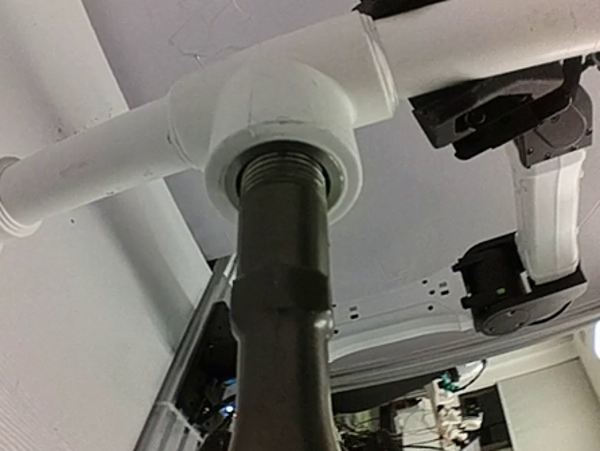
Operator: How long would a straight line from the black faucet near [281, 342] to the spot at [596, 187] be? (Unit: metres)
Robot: 0.689 m
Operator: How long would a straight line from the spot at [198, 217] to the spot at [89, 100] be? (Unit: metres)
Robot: 0.247 m
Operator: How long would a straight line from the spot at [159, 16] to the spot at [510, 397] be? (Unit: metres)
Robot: 5.848 m
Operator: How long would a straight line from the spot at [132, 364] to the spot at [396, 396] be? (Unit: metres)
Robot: 1.384 m
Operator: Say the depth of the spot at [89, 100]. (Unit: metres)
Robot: 0.501 m
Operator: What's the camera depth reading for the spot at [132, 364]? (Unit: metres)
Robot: 0.458 m
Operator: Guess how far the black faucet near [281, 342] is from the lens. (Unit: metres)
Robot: 0.074 m
